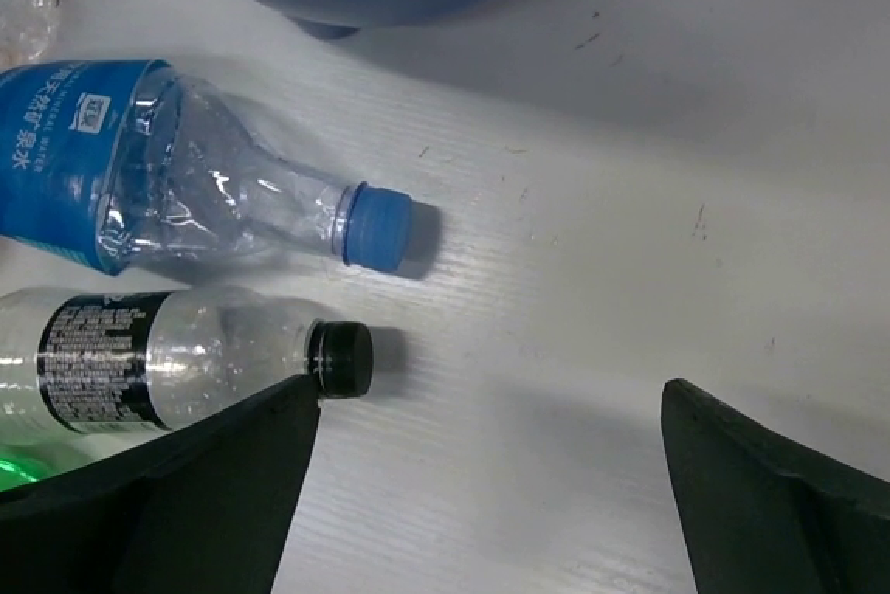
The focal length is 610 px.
the black cap depth value	226mm
the bright blue label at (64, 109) or the blue-labelled bottle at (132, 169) nearest fingertips	The blue-labelled bottle
the black cap L-R distance from jaws	58mm to the left
